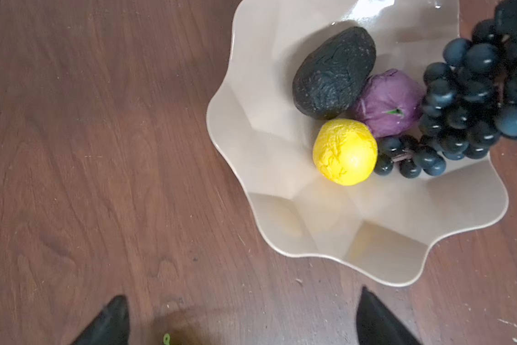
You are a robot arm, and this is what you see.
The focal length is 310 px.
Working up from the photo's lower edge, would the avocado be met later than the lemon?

yes

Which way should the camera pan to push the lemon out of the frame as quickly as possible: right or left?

left

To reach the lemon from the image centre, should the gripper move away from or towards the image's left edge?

away from

